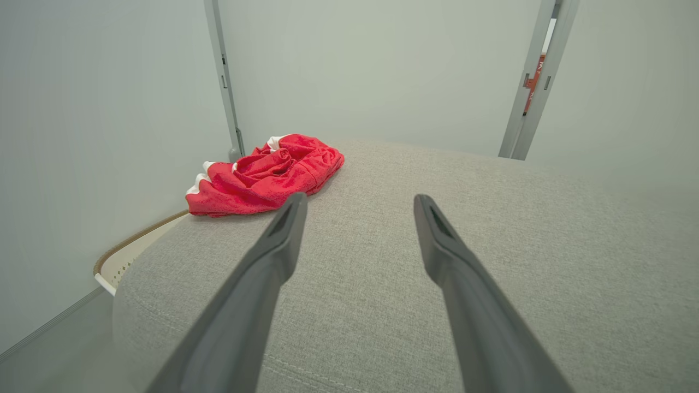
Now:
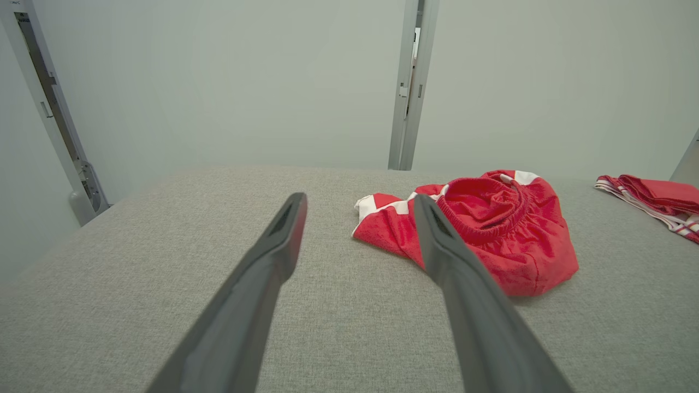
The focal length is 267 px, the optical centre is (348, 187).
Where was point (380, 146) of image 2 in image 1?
[493, 136]
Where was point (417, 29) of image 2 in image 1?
[552, 20]
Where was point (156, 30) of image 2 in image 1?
[305, 22]
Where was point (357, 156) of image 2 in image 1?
[466, 145]
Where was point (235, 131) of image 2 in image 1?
[355, 112]
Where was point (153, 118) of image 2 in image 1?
[291, 96]
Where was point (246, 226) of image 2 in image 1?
[383, 181]
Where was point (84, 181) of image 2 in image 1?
[232, 143]
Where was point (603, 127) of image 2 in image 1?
out of view
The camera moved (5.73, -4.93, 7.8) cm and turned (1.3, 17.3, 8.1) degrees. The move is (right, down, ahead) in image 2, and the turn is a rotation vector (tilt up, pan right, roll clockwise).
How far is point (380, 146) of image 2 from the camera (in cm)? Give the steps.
Same point in image 1: (493, 136)
Lens distortion: small
Without the rotation = (493, 136) rotated by (-1.3, -17.3, -8.1) degrees = (394, 135)
Parallax in x = 394 - 380 = 14 px
Pixels from centre = 394 - 348 = 46 px
Depth = (focal length × move right - pixels from centre × move ahead) / parallax = (267 × 5.73 - 46 × 7.8) / 14 = (1529.91 - 358.8) / 14 = 1171.11 / 14 = 83.7 cm
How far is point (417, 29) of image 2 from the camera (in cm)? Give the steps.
Same point in image 1: (552, 20)
Lens distortion: too large to triangulate
Depth ≈ 68.5 cm
